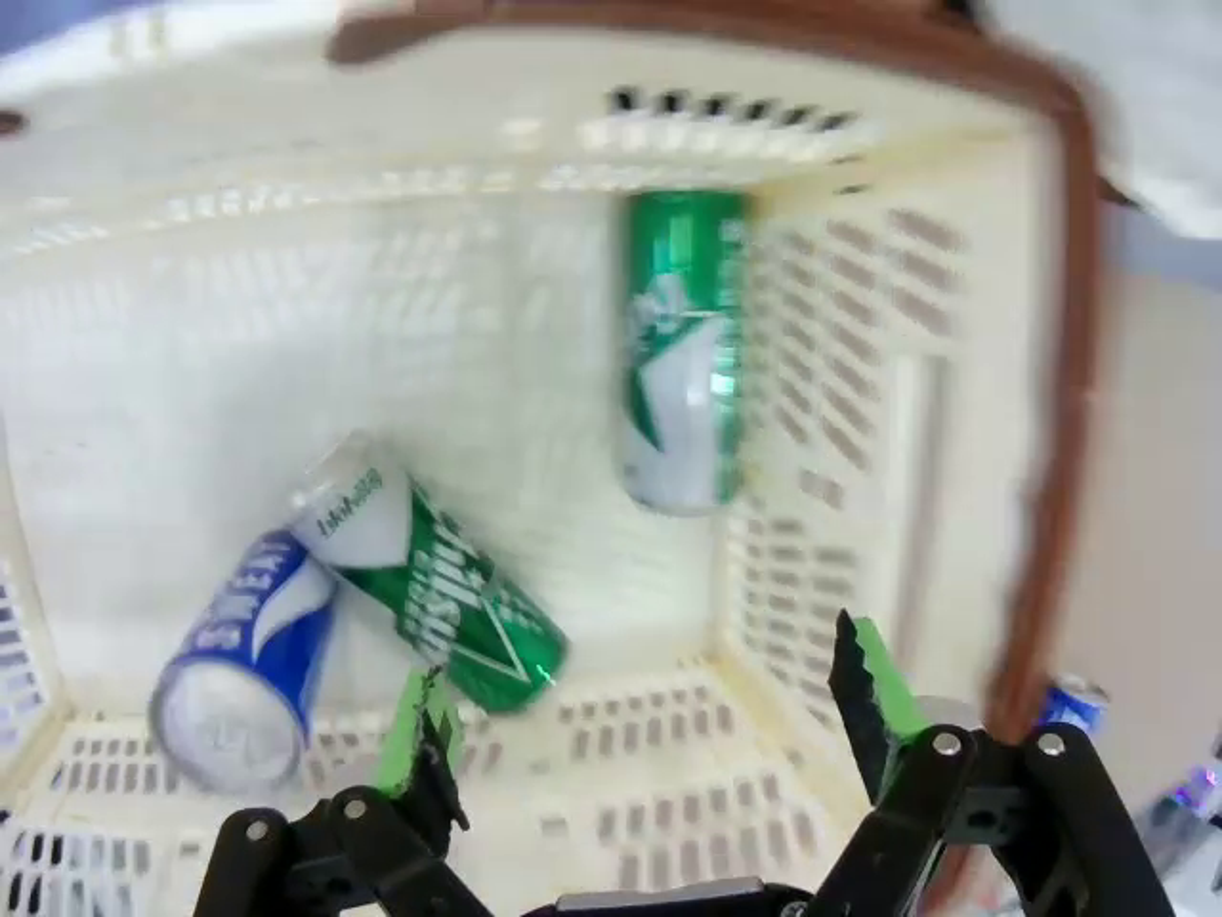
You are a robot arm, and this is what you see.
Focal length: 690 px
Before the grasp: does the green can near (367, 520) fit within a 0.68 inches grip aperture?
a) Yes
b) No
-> b
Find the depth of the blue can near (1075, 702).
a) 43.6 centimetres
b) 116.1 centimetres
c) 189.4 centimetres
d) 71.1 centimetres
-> a
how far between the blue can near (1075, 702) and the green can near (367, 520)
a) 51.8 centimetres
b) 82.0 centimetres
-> a
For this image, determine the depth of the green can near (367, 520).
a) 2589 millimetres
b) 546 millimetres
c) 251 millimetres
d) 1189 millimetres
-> c
